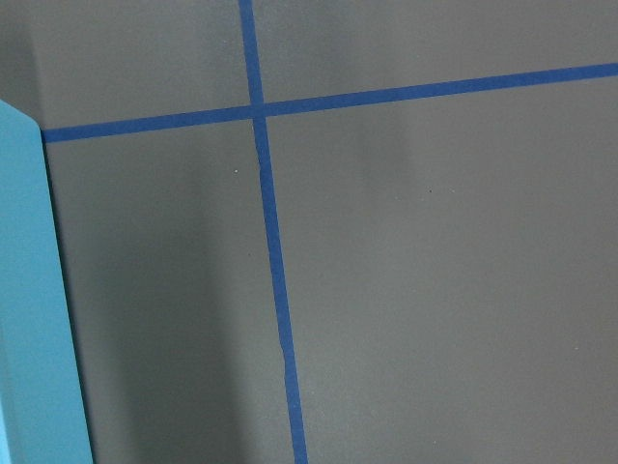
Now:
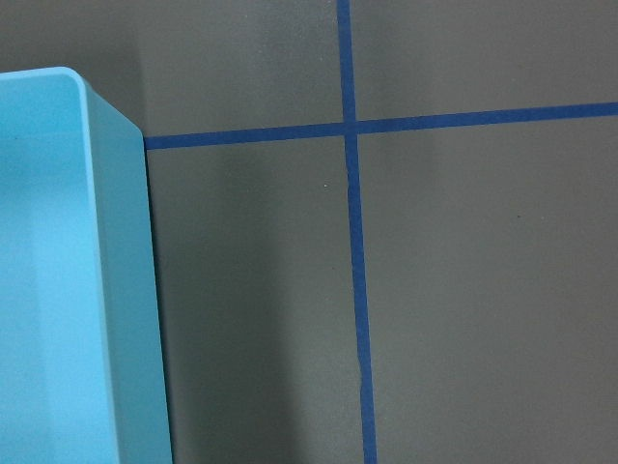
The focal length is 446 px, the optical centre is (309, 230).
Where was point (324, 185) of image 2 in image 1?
[235, 170]
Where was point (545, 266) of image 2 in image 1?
[458, 239]
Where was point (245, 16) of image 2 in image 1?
out of view
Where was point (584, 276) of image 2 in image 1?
[497, 247]
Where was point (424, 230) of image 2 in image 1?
[339, 211]
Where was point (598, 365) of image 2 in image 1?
[515, 334]
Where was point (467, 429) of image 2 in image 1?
[393, 406]
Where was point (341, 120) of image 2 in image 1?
[248, 103]
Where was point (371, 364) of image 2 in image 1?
[294, 350]
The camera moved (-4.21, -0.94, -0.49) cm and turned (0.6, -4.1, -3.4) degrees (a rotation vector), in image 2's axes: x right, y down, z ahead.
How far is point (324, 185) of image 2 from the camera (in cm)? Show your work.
In image 1: (235, 170)
Lens distortion: small
With the camera's turn undone = (235, 170) rotated by (-0.6, 4.1, 3.4) degrees = (271, 172)
Disparity in x = 271 - 324 = -53 px
Pixels from centre = 271 - 309 = -38 px
Depth = (focal length × move right - pixels from centre × move ahead) / disparity = (446 × (-4.21) - (-38) × (-0.49)) / (-53) = (-1877.66 - 18.62) / (-53) = -1896.28 / (-53) = 35.8 cm
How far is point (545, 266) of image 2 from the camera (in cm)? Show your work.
In image 1: (458, 239)
Lens distortion: small
With the camera's turn undone = (458, 239) rotated by (-0.6, 4.1, 3.4) degrees = (493, 254)
Disparity in x = 493 - 545 = -52 px
Pixels from centre = 493 - 309 = 184 px
Depth = (focal length × move right - pixels from centre × move ahead) / disparity = (446 × (-4.21) - 184 × (-0.49)) / (-52) = (-1877.66 - (-90.16)) / (-52) = -1787.5 / (-52) = 34.4 cm
